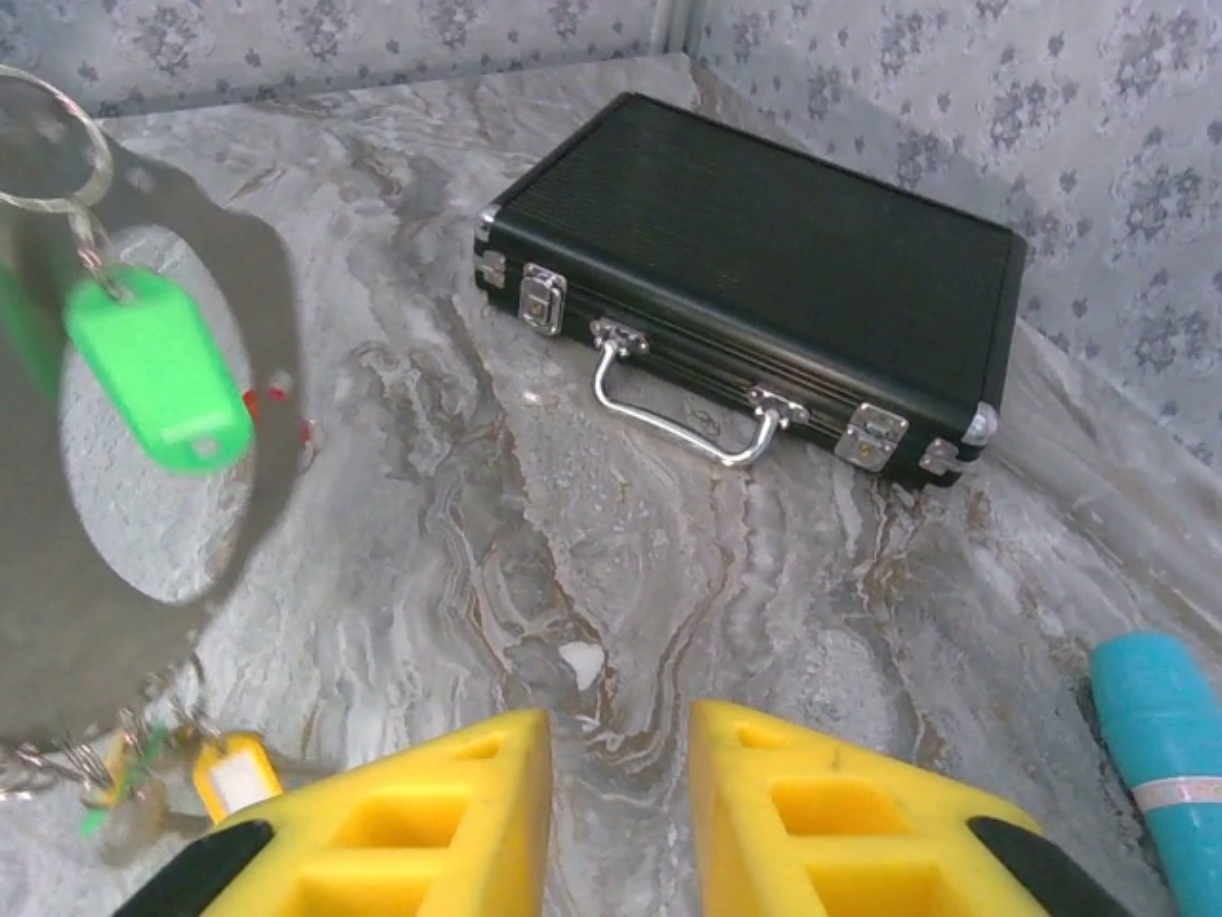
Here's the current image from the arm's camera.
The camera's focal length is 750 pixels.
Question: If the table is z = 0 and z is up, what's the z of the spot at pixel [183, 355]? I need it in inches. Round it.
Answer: 7

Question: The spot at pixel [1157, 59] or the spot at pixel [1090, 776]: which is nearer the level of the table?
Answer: spot at pixel [1090, 776]

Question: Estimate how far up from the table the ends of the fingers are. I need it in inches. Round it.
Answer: 8

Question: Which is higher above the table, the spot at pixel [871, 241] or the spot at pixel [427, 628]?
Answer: spot at pixel [871, 241]

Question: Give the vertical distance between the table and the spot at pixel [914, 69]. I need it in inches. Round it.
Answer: 3

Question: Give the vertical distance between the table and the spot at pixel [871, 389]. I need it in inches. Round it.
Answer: 2

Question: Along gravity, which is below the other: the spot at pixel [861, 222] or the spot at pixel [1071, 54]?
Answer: spot at pixel [861, 222]

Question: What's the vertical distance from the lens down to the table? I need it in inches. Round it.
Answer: 12

